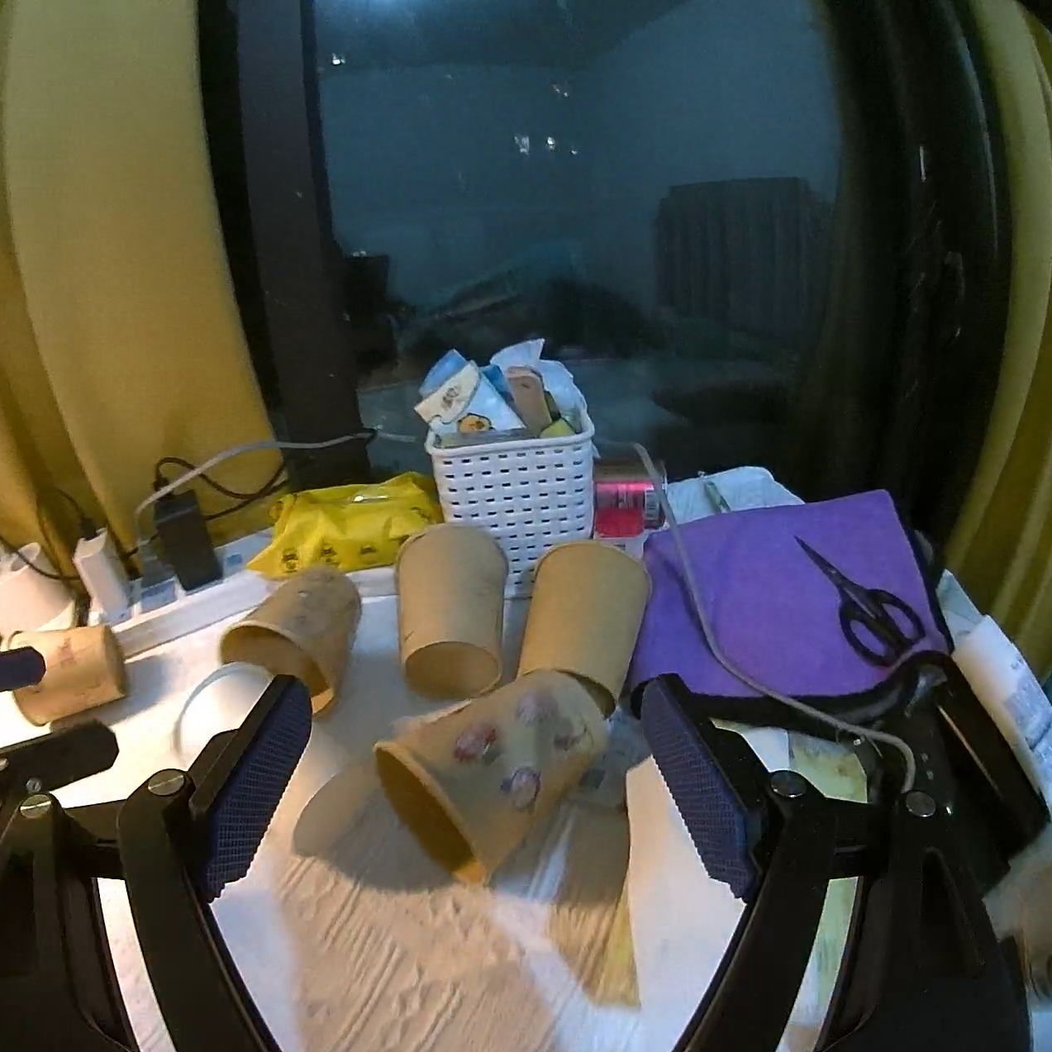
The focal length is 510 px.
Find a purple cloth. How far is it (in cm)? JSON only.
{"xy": [770, 606], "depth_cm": 26.0}
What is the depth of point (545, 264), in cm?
41.9
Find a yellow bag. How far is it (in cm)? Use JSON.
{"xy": [352, 527], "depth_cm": 34.3}
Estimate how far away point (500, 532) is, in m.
0.319
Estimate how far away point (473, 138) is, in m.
0.336
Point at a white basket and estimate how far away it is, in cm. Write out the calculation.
Position in the image: (526, 490)
Endpoints: (445, 516), (592, 497)
Apparent size = sqrt((592 - 445)**2 + (516 - 497)**2) = 148 px
Actual size ~ 9.2 cm
Distance from the camera = focal length * actual size / apparent size = 510 * 9.2 / 148 = 31.7 cm
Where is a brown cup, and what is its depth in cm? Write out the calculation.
Position in the image: (449, 568)
Endpoints: (451, 525), (451, 697)
Apparent size = 697 - 525 = 172 px
Actual size ~ 10.0 cm
Distance from the camera = focal length * actual size / apparent size = 510 * 10.0 / 172 = 29.7 cm
